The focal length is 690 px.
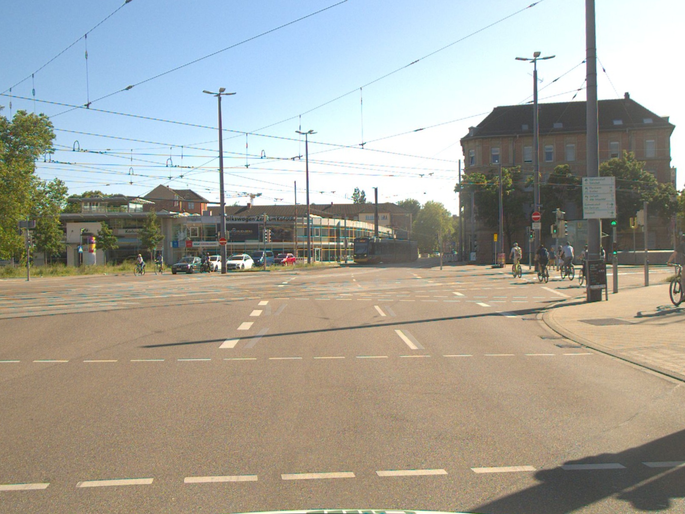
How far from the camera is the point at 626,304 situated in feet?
64.5

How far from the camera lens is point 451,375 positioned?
9.17 meters

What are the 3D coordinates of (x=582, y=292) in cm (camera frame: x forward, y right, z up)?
(2612, 898, -127)

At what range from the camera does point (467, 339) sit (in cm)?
1324

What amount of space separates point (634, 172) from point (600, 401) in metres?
77.2

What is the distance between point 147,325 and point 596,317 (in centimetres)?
1062

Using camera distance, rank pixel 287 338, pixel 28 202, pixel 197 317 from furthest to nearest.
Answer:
1. pixel 28 202
2. pixel 197 317
3. pixel 287 338

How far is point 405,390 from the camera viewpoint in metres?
8.20

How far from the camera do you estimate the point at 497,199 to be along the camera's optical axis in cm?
7930

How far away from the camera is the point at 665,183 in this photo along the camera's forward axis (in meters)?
76.5

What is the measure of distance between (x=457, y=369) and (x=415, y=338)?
3559mm

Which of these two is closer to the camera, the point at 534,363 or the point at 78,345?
the point at 534,363

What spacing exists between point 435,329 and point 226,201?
41565 millimetres

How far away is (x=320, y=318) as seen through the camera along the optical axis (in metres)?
16.9

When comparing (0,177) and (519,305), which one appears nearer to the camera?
(519,305)

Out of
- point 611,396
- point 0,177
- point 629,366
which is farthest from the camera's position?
point 0,177

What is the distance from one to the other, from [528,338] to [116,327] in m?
8.57

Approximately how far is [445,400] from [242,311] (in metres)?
11.6

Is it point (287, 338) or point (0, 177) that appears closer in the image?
point (287, 338)

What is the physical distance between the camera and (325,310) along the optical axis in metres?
19.1

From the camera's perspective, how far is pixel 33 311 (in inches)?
749

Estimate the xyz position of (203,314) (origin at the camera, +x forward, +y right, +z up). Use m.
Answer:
(17.94, -3.63, -1.42)

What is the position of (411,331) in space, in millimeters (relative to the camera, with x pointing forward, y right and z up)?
(14422, 1432, -1483)
